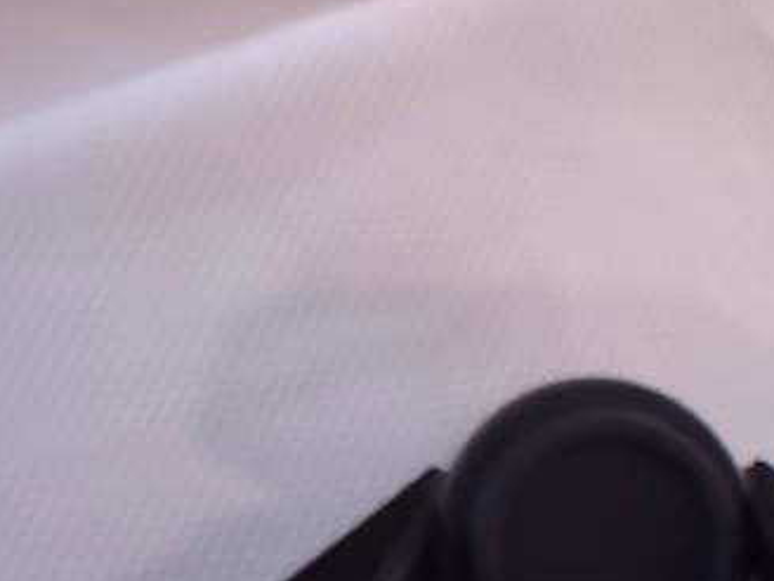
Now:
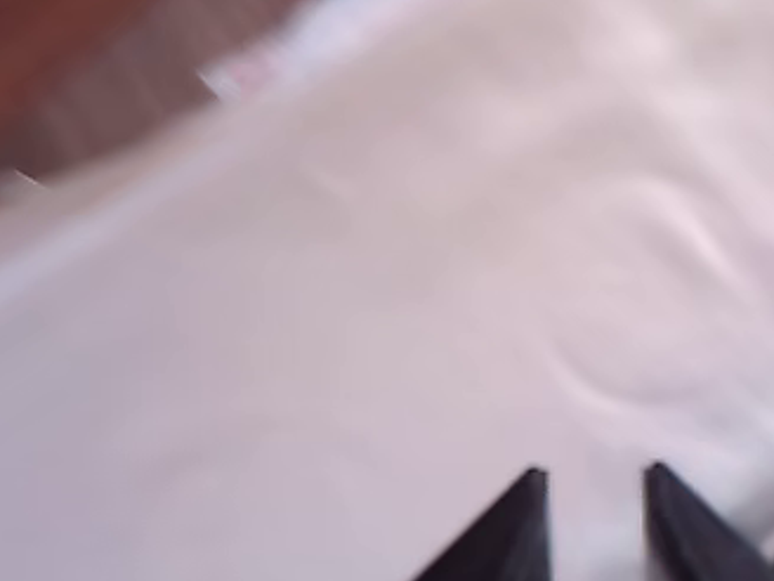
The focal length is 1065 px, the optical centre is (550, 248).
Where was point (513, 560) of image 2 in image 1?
on the gripper
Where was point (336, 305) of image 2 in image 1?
[729, 315]
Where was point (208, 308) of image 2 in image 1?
[551, 280]
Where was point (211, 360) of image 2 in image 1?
[540, 362]
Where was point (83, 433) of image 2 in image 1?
[327, 443]
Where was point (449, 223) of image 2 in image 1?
out of view
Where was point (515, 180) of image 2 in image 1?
out of view
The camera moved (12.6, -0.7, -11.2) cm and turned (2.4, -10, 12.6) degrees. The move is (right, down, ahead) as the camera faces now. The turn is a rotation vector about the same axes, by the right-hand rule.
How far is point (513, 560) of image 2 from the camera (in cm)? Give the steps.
Same point in image 1: it moves with the camera, so can't triangulate
Depth by eye ≈ 10.4 cm
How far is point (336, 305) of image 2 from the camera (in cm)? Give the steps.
Same point in image 1: (729, 315)
Lens distortion: small
With the camera's turn undone = (729, 315) rotated by (-2.4, 10, -12.6) degrees = (943, 300)
Parallax in x = 943 - 336 = 607 px
Pixels from centre = 943 - 550 = 393 px
Depth = (focal length · move right - pixels from centre · move ahead) / parallax = (1065 · 12.6 - 393 · (-11.2)) / 607 = (13419 - (-4401.6)) / 607 = 17820.6 / 607 = 29.4 cm
